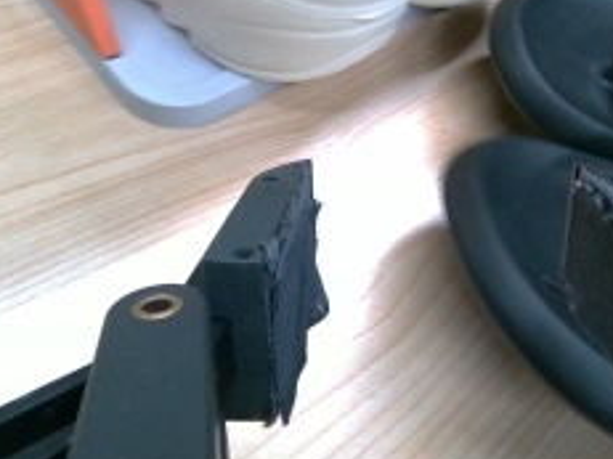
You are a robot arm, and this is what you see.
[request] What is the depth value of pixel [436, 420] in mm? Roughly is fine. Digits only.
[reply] 182
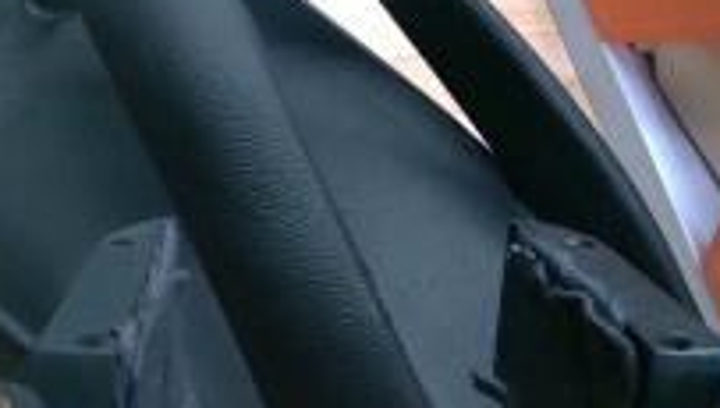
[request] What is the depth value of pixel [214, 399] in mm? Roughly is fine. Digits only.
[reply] 135
